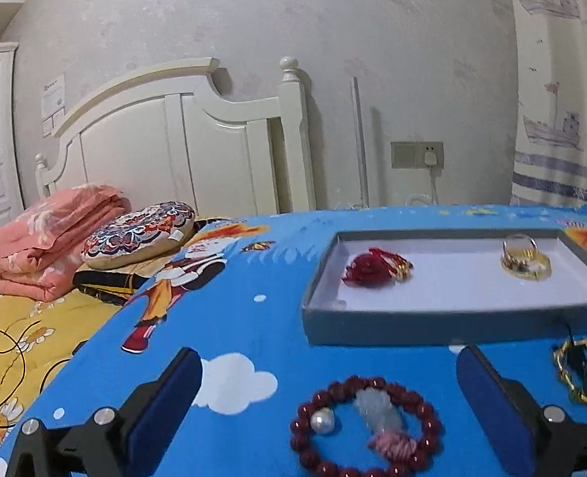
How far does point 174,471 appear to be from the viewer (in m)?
0.131

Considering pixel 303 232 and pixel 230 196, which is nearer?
pixel 303 232

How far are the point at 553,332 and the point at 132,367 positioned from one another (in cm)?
34.4

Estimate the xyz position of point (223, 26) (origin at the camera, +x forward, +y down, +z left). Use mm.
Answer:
(923, -771, 274)

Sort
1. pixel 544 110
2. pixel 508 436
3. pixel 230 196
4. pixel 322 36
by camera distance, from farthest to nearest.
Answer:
pixel 230 196 → pixel 322 36 → pixel 544 110 → pixel 508 436

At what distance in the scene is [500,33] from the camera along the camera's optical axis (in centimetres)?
70.2

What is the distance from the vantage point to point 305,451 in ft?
0.435

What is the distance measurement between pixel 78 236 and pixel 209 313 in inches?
37.27

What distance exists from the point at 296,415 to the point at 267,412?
18 millimetres

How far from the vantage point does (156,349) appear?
24.6 centimetres

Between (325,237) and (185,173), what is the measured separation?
2.762 feet

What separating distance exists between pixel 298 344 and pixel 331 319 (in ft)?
0.130

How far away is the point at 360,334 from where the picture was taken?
8.28 inches

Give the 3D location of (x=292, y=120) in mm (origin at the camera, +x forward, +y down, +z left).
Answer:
(926, -369, 8)

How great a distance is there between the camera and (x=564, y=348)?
0.146 metres

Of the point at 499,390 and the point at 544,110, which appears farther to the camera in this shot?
the point at 544,110

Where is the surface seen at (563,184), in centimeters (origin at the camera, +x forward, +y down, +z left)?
(53.8, -15.2, -64.7)

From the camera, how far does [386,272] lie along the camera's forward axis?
287 mm

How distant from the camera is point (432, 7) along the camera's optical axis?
0.741 m

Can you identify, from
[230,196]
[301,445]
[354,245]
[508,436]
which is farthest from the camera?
[230,196]

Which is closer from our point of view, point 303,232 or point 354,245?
point 354,245

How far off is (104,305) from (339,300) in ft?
2.334

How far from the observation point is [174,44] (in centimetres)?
98.1
